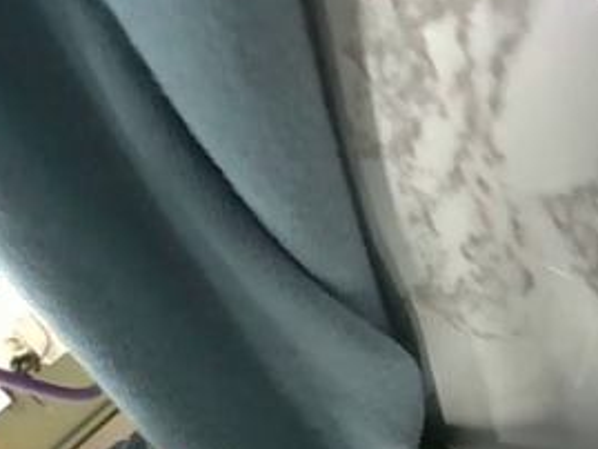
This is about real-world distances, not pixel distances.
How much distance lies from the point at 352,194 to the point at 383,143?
0.61 inches

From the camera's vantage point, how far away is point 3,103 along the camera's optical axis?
7.8 cm

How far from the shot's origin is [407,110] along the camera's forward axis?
0.08m

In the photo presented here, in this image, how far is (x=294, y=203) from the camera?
0.09m

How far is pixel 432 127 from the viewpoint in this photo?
0.07 m

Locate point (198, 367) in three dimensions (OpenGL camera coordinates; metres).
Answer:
(-0.012, -0.017, -0.102)

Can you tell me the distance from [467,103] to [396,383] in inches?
2.19

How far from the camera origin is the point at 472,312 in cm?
9.5

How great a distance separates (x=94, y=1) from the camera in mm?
78

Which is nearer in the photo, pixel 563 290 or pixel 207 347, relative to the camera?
pixel 563 290

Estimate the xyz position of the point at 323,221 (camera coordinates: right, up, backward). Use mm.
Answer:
(3, 0, -96)

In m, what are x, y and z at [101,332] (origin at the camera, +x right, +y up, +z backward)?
(-0.021, -0.012, -0.093)

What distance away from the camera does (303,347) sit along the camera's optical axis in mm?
107

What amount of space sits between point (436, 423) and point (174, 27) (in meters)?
0.09

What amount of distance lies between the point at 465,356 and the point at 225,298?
0.100ft

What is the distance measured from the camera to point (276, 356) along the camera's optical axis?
10.6cm

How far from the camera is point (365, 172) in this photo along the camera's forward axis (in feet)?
0.30

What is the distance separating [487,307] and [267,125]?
3.0cm

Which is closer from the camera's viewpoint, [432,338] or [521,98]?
[521,98]

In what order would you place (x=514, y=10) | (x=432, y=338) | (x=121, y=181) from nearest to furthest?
(x=514, y=10) < (x=121, y=181) < (x=432, y=338)

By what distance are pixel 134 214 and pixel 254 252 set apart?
0.048 ft

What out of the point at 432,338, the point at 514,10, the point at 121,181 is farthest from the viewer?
the point at 432,338

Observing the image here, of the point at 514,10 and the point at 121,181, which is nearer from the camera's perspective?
the point at 514,10
